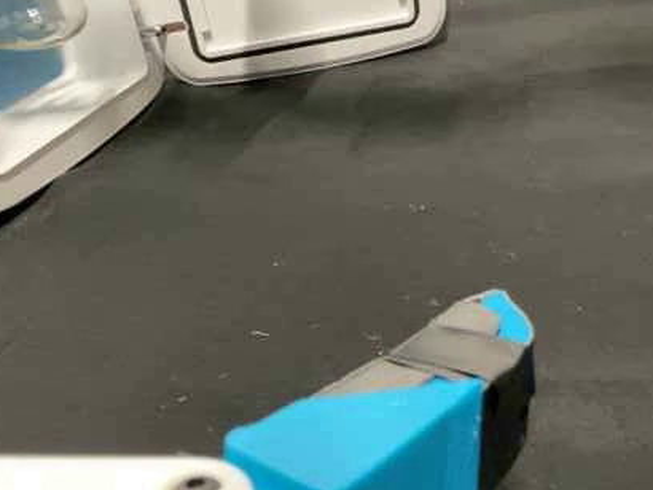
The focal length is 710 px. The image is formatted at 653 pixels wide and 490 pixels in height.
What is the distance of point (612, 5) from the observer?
2.296 feet

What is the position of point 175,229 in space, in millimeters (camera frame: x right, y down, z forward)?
(-91, -9, 444)

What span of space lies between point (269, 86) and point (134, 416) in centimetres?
40.3

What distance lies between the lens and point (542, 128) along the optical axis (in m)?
0.48

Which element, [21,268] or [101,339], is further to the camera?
[21,268]

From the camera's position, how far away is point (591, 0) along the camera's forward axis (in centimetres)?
72.3

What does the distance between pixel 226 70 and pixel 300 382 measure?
1.372 feet

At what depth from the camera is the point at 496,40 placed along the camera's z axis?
66.6 cm

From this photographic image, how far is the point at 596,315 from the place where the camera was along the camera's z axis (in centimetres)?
30.8

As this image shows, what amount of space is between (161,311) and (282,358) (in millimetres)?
83

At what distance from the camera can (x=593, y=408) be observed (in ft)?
0.86

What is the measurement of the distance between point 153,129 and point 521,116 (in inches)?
11.60

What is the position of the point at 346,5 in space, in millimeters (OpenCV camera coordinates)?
(19, -219, 654)

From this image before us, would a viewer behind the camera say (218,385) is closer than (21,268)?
Yes

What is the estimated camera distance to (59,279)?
1.363 feet

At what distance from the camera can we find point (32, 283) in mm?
415

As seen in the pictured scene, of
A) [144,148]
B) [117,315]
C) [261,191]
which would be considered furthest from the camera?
[144,148]

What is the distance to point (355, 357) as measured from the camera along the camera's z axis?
31.3 cm

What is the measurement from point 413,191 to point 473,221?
55mm

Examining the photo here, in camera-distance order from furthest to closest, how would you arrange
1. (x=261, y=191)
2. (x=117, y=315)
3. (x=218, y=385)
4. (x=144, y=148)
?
(x=144, y=148)
(x=261, y=191)
(x=117, y=315)
(x=218, y=385)

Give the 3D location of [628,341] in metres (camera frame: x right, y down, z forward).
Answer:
(0.127, 0.041, 0.290)

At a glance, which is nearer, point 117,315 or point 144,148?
point 117,315

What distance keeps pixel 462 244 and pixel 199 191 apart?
194 mm
